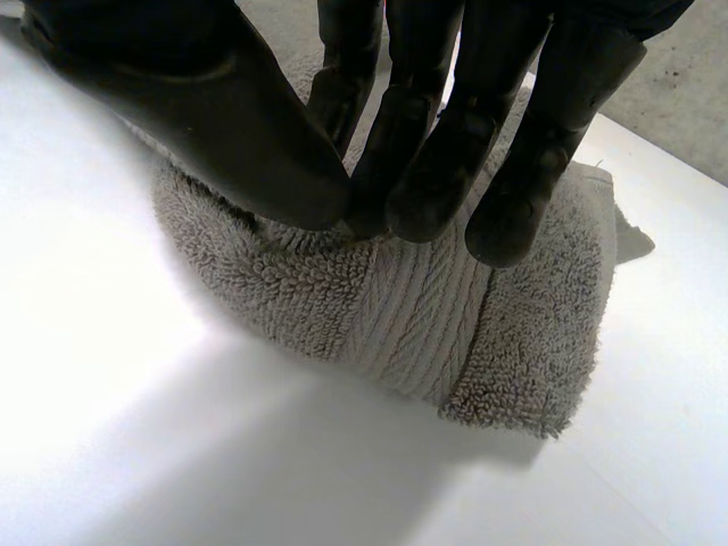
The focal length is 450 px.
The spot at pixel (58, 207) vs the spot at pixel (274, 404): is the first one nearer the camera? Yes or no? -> no
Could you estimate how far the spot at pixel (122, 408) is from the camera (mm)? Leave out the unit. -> 135
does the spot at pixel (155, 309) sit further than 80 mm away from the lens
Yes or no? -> yes
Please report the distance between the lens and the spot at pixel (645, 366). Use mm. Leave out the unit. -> 221
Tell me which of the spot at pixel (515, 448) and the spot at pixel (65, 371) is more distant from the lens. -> spot at pixel (515, 448)
